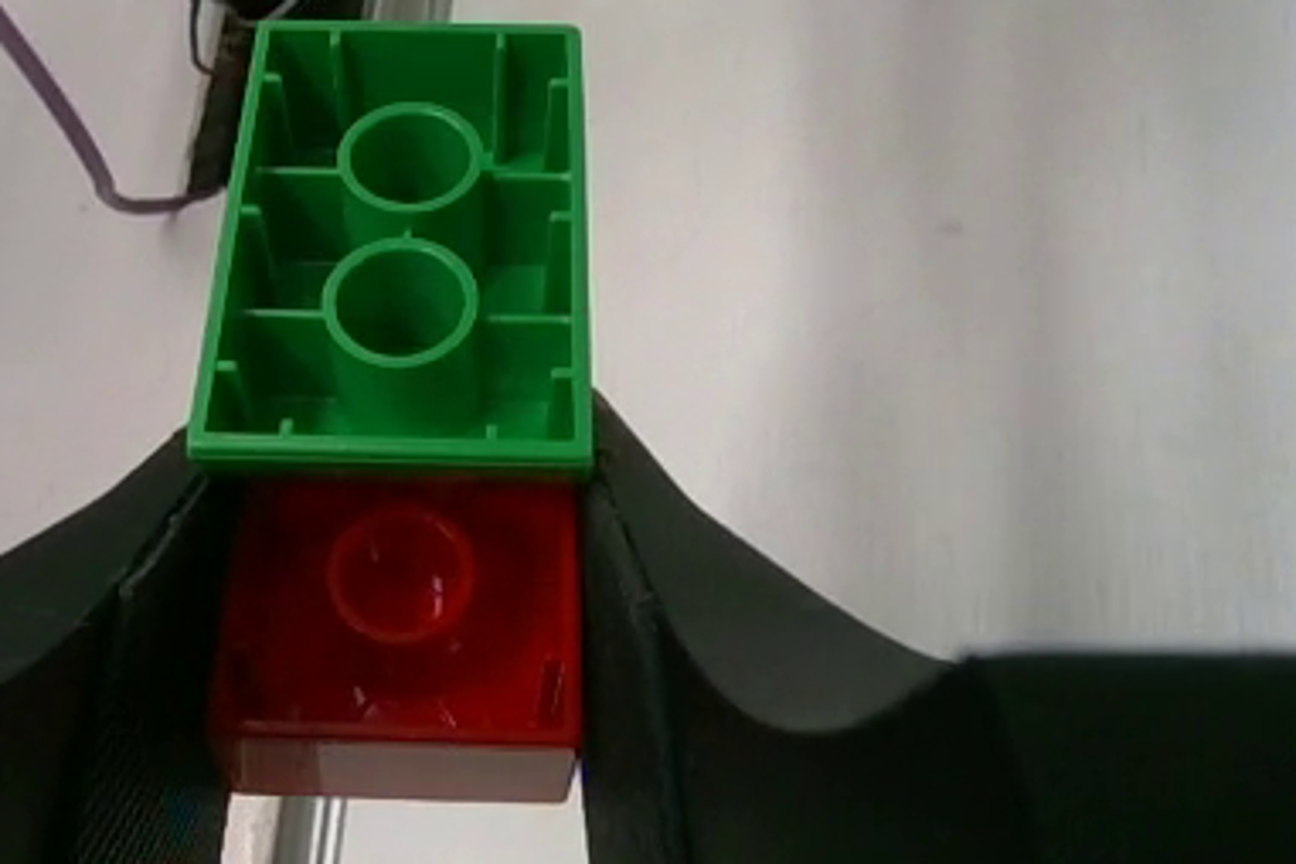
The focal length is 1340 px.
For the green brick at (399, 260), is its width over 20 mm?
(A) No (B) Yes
B
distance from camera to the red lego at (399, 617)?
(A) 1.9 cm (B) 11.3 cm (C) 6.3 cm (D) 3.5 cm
B
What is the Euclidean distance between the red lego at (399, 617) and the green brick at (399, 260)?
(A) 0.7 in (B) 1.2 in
B
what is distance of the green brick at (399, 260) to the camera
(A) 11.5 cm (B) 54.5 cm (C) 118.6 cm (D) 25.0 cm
A
